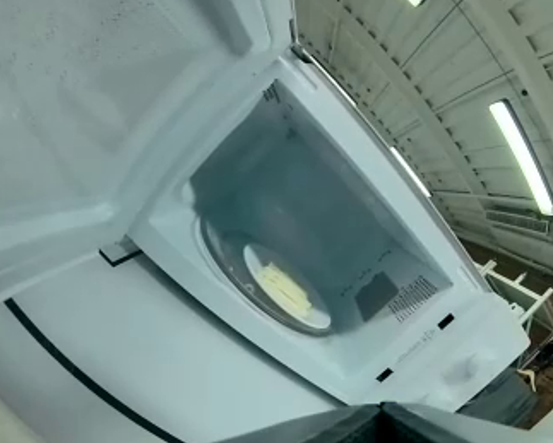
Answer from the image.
Input: I want to know how far the spot at <375, 267> is from the camera. Use cm.
Output: 43 centimeters
Input: From the viewpoint of this shot, is the spot at <481, 146> under 600 centimeters away? Answer yes or no.
Output: Yes
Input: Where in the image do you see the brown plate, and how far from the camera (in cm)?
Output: Not found
